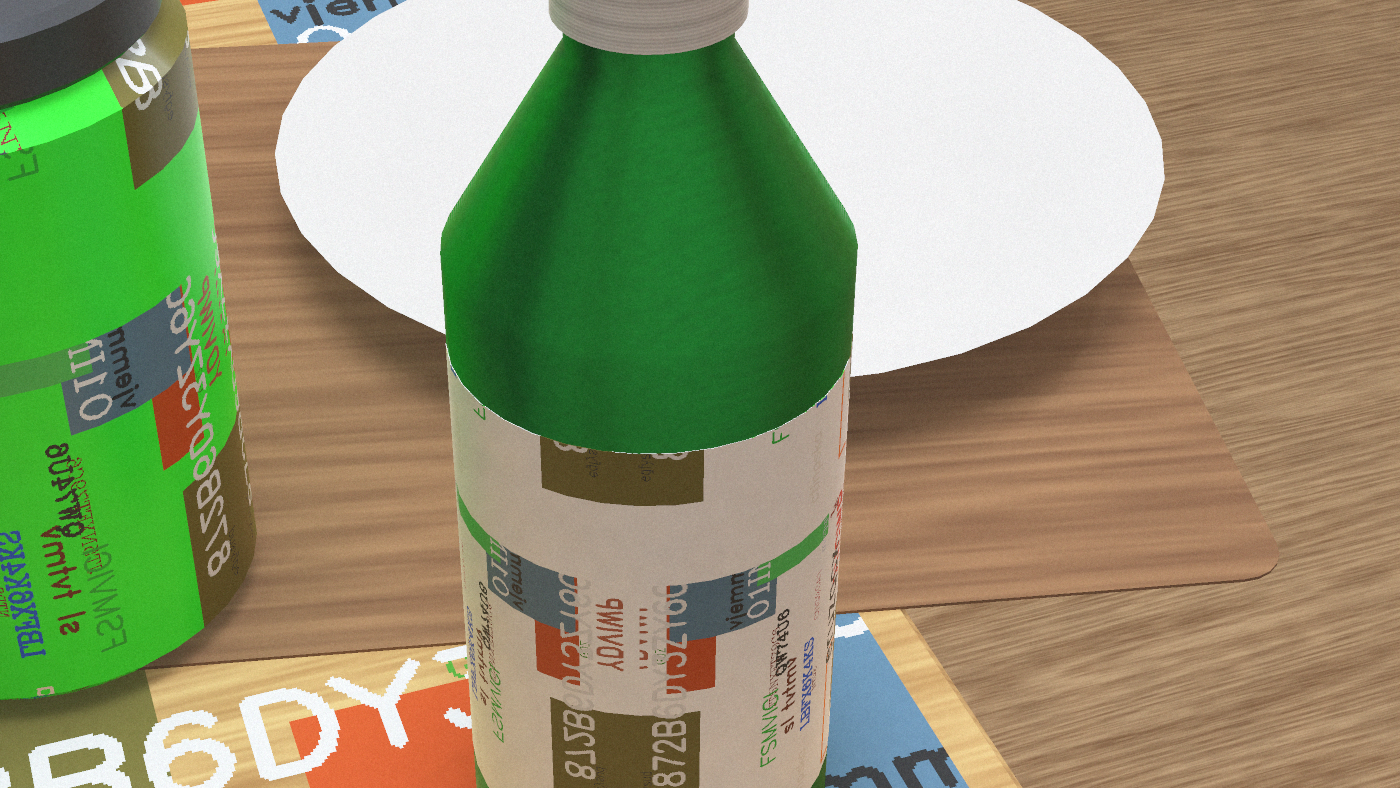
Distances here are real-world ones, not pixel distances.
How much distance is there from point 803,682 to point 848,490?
0.391 ft

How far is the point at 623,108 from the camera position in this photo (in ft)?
1.092

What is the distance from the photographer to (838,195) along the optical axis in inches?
23.76

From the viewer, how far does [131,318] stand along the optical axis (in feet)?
1.347

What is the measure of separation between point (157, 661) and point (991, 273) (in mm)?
226

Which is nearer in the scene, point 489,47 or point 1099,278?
point 1099,278

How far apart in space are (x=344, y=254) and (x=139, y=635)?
12.9cm

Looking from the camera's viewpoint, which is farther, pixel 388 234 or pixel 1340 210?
pixel 1340 210

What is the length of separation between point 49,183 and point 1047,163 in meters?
0.299

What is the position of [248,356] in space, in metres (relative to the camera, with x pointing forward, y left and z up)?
(0.548, 0.109, 0.009)

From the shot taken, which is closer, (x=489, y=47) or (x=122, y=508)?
(x=122, y=508)

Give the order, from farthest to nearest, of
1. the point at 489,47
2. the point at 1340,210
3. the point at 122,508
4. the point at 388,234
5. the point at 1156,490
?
1. the point at 1340,210
2. the point at 489,47
3. the point at 388,234
4. the point at 1156,490
5. the point at 122,508

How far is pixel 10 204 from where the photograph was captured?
38.3cm

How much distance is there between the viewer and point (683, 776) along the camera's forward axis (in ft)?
1.277

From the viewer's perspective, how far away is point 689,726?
1.255ft

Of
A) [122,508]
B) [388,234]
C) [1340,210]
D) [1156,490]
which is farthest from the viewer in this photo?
[1340,210]

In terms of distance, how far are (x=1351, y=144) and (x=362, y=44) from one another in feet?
4.946

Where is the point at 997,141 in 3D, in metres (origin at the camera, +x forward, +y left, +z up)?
(0.619, -0.081, 0.069)

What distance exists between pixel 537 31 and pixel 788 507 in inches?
12.75

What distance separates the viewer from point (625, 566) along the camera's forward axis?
0.361 metres

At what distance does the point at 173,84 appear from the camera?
1.325 feet

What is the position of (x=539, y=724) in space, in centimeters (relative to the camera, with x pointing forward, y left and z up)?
(38.9, 2.8, -5.7)

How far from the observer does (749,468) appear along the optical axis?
0.354m
